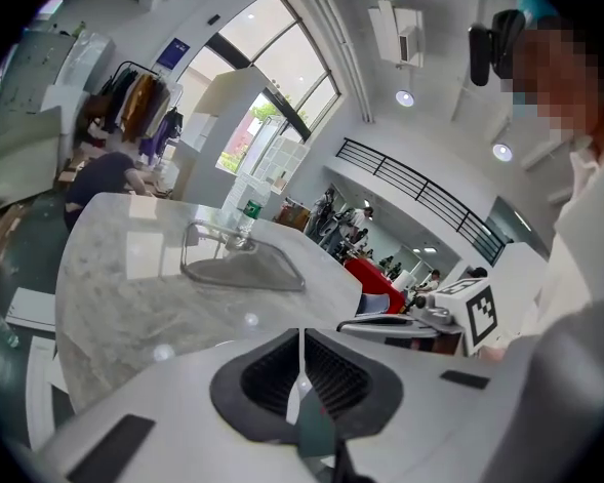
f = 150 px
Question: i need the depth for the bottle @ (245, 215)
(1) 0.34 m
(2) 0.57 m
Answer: 2

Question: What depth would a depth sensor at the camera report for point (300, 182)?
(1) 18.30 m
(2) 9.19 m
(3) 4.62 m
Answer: 3

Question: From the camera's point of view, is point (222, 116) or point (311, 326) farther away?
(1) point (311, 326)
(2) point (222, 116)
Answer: 2

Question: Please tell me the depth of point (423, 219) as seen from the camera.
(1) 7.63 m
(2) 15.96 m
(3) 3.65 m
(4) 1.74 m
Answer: 3

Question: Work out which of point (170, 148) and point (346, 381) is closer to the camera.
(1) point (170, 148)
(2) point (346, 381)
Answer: 2

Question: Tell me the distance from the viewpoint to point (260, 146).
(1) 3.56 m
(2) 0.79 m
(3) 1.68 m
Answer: 1

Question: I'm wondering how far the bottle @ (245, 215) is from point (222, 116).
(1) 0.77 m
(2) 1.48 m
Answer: 2

